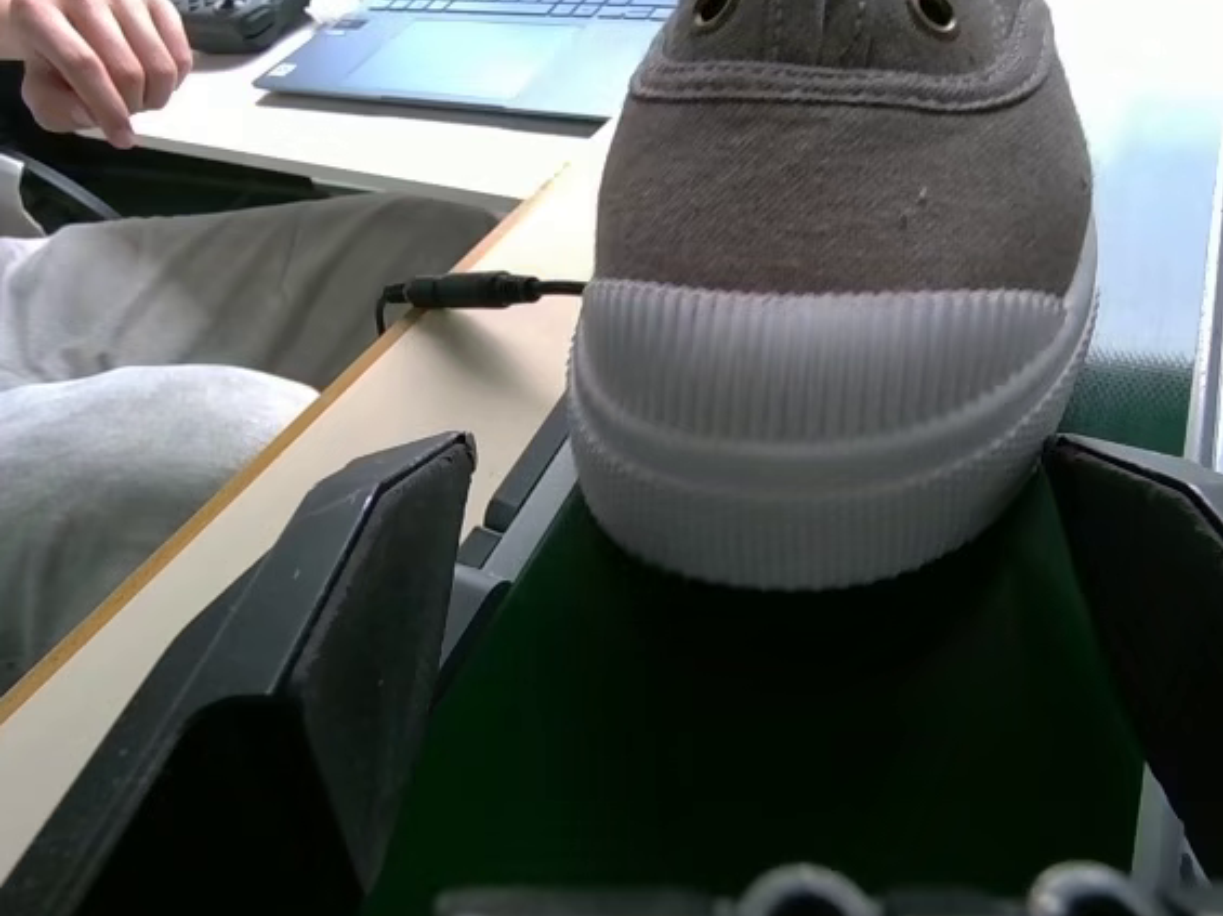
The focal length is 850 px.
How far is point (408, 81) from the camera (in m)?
0.524
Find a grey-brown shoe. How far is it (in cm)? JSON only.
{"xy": [838, 306], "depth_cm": 8.4}
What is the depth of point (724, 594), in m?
0.109
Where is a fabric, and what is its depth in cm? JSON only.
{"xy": [165, 343], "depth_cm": 52.1}
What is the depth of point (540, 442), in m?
0.146
